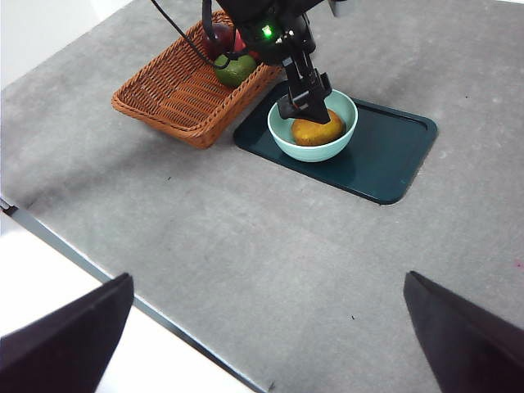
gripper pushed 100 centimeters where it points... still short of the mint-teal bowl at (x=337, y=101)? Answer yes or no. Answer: no
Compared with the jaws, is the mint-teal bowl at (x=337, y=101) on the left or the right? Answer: right
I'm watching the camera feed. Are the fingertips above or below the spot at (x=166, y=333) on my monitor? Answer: above
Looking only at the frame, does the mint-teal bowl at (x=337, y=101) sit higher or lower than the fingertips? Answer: higher
